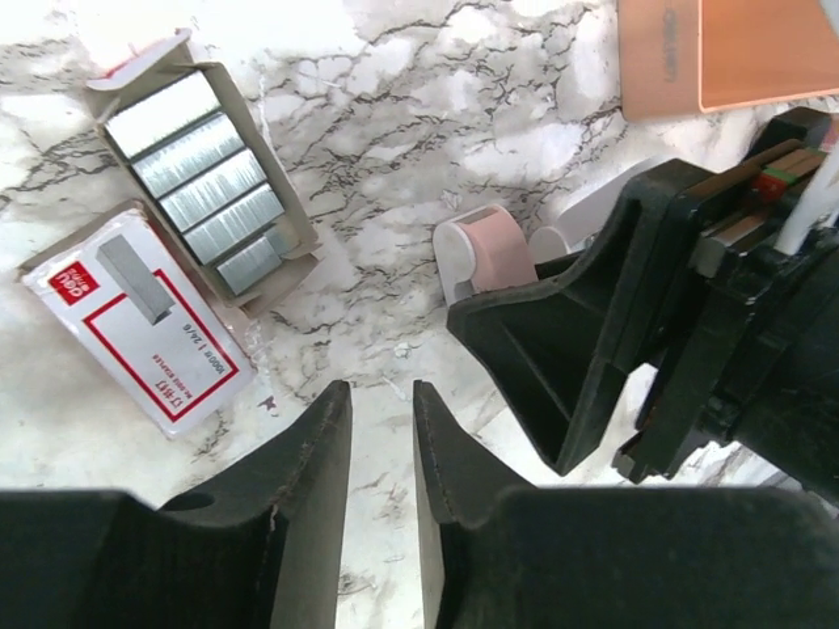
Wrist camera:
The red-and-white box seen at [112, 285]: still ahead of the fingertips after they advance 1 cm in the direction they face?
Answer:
yes
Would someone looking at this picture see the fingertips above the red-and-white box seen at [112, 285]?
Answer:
No.
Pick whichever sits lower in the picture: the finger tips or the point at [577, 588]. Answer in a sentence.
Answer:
The point at [577, 588] is lower in the picture.
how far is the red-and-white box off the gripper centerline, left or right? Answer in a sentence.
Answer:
My estimate is 8.1 cm to the left.
